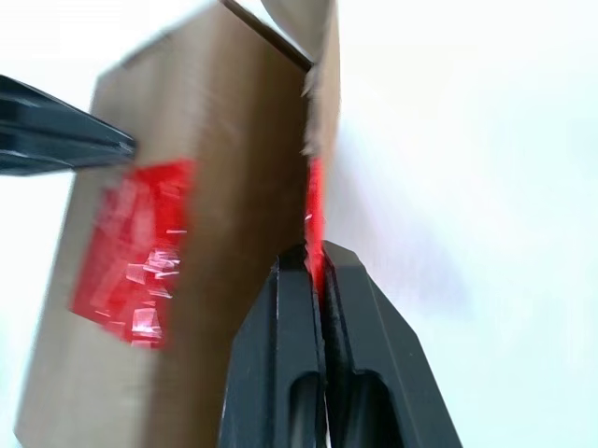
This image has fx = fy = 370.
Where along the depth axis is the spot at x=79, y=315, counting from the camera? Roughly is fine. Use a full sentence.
The spot at x=79, y=315 sits 118 mm from the camera.
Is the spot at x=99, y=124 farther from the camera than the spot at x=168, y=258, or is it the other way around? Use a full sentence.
Between the spot at x=99, y=124 and the spot at x=168, y=258, the one lying at greater depth is the spot at x=99, y=124.
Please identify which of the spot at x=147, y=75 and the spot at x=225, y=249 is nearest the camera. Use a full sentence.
Checking the spot at x=147, y=75 against the spot at x=225, y=249, the one with less depth is the spot at x=225, y=249.
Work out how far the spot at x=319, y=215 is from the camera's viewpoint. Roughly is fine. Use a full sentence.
Measured from the camera, the spot at x=319, y=215 is 73 mm away.
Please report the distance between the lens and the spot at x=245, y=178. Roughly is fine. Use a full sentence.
The estimated depth of the spot at x=245, y=178 from the camera is 108 mm.
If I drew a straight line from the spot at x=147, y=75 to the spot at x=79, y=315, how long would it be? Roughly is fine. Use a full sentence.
The distance separating the spot at x=147, y=75 and the spot at x=79, y=315 is roughly 88 mm.
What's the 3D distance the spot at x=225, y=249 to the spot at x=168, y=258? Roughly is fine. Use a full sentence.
The segment joining the spot at x=225, y=249 and the spot at x=168, y=258 has a length of 15 mm.
